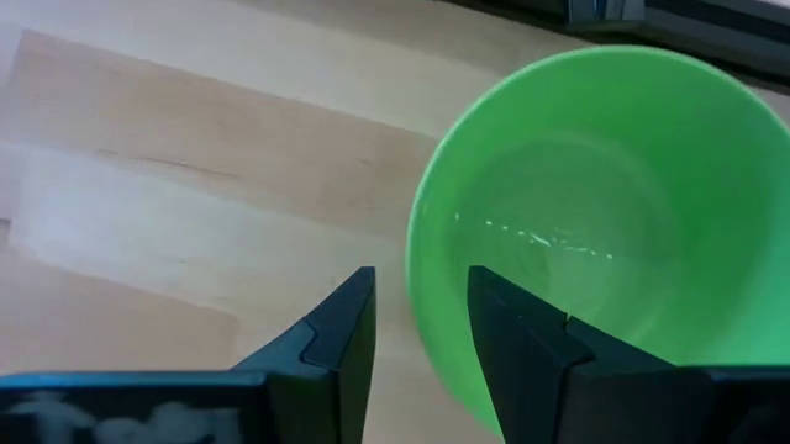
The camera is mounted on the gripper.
Query: How far must the fingertips go to be at the green bowl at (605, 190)?
A: 5.3 centimetres
B: 3.1 centimetres
C: 9.0 centimetres
Result: C
